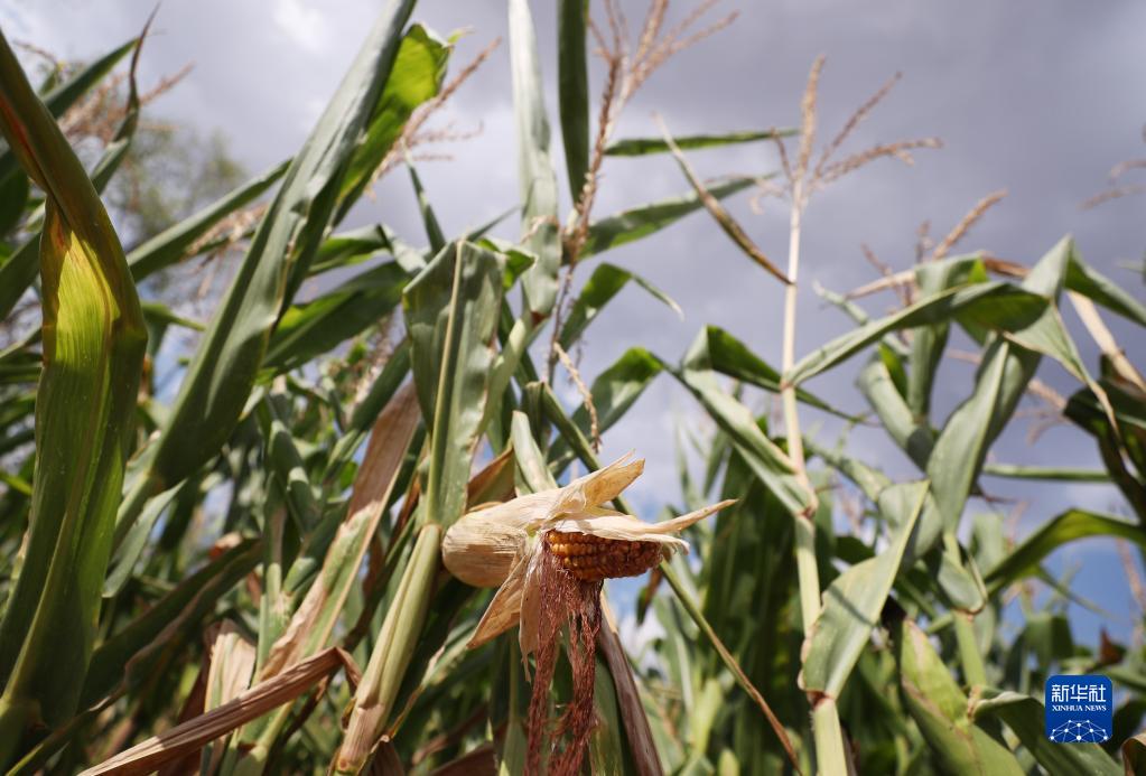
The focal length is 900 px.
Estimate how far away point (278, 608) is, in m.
0.799
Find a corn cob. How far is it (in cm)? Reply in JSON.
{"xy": [602, 554], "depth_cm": 61.9}
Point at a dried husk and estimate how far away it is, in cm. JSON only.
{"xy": [484, 547], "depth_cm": 66.4}
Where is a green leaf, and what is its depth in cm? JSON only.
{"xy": [994, 391], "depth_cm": 104.6}
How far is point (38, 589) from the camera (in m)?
0.653
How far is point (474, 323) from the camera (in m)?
0.835
